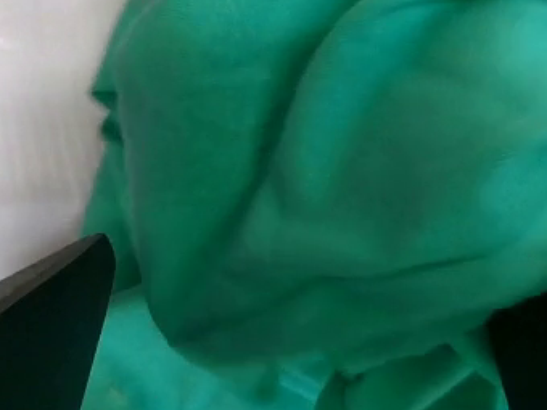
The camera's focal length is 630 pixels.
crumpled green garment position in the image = (456, 103)
